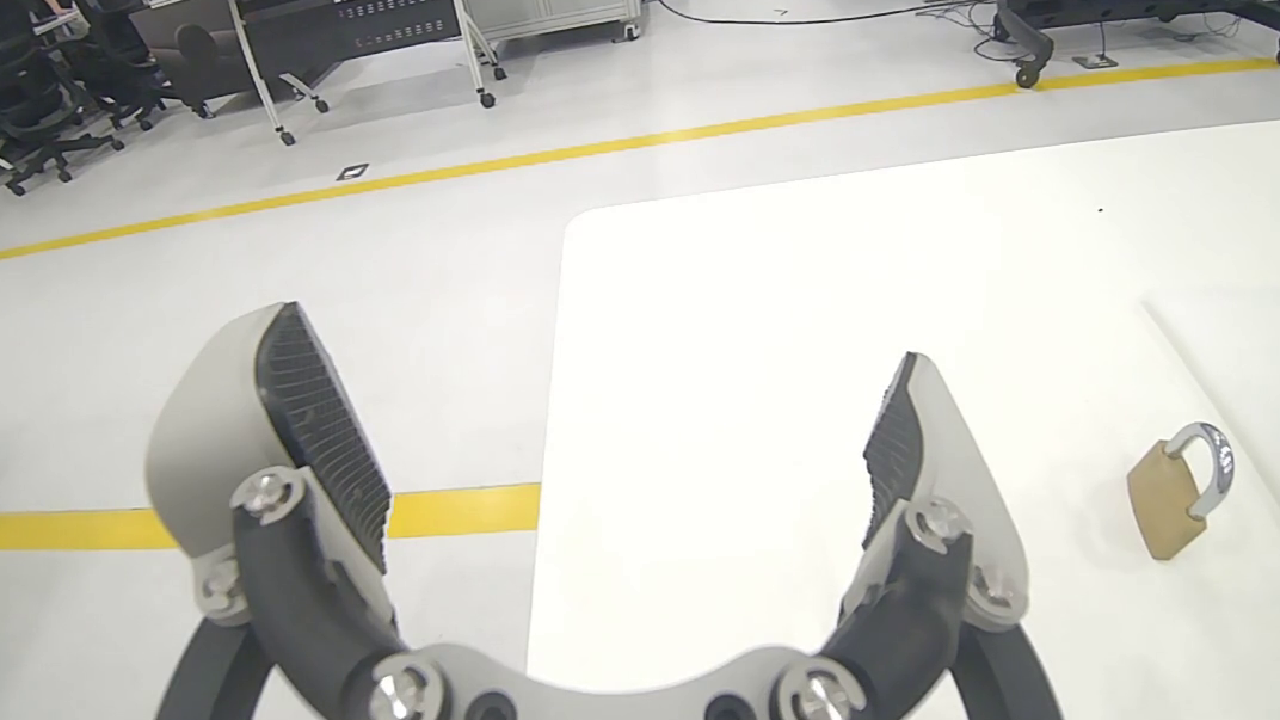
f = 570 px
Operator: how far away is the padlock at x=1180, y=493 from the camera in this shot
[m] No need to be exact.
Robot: Around 0.23 metres.
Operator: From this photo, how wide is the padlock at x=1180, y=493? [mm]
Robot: Around 38 millimetres.
